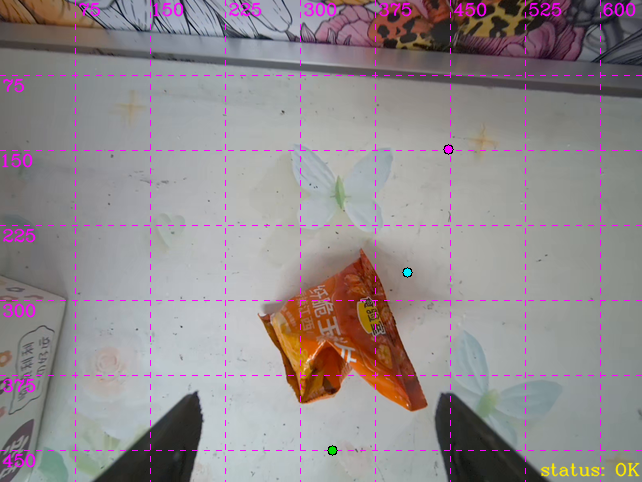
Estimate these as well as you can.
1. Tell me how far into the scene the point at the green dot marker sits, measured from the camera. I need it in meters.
0.263
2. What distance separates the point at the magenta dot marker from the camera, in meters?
0.275
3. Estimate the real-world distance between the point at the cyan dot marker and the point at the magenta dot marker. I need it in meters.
0.122
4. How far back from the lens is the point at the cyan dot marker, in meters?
0.269
